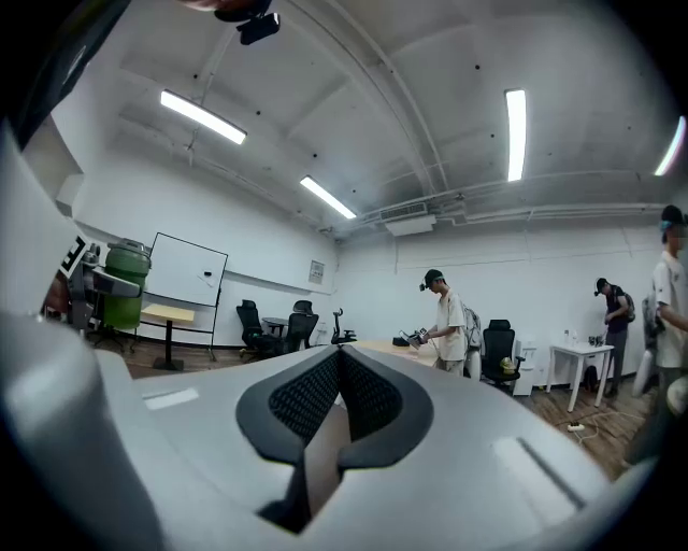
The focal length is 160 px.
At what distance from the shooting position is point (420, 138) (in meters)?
1.845

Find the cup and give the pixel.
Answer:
[124,312]

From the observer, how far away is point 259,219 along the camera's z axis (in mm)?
3081

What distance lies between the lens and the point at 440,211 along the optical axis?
2635 mm

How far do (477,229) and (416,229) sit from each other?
122.9 cm

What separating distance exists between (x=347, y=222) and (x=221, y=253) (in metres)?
2.854

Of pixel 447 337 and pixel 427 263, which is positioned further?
pixel 427 263

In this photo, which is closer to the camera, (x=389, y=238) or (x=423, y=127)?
(x=423, y=127)

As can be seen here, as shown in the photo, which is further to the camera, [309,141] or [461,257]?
[461,257]

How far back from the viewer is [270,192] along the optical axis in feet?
10.126

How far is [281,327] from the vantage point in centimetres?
295.9

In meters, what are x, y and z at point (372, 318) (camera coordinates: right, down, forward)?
(0.690, 1.124, 3.626)

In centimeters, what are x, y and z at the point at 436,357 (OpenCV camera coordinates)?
(98.5, 92.4, 143.0)

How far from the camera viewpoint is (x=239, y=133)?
1359 millimetres

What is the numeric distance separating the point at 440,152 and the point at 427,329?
311.4cm

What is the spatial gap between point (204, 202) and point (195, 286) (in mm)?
1475

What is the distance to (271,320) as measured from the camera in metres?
2.912

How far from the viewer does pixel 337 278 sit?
4661 millimetres
